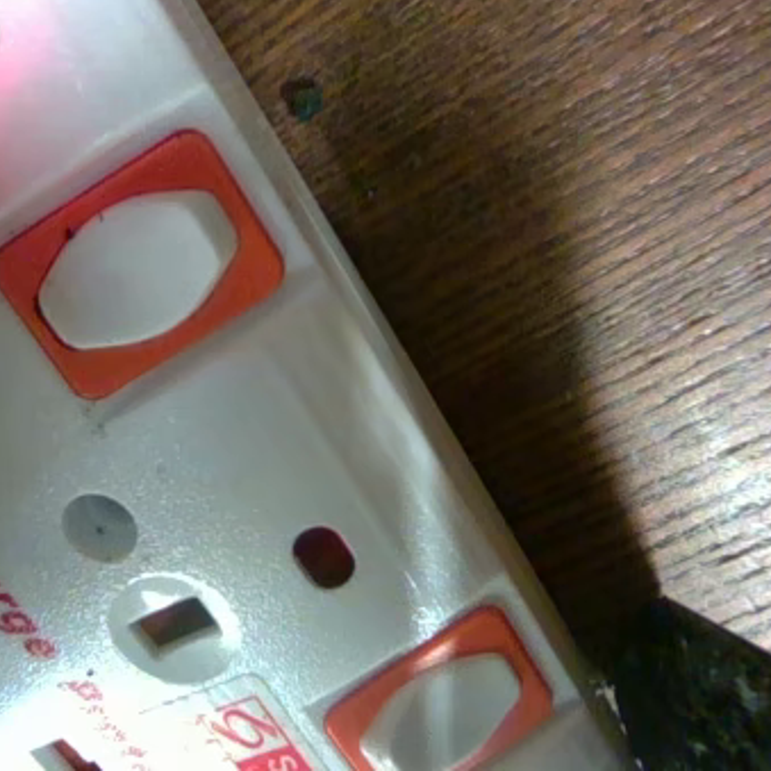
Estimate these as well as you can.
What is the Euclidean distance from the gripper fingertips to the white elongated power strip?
3.2 centimeters
